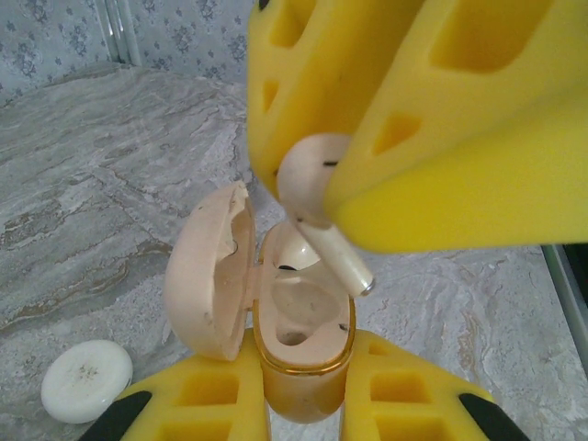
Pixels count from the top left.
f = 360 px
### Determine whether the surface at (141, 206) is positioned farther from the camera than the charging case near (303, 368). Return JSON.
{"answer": true}

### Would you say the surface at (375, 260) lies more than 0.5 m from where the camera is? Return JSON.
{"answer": false}

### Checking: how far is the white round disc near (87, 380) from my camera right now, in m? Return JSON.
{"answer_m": 0.213}

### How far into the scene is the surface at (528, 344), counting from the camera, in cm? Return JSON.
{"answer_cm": 27.7}

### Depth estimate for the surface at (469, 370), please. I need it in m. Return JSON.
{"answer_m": 0.257}

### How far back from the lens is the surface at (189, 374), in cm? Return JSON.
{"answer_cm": 7.0}

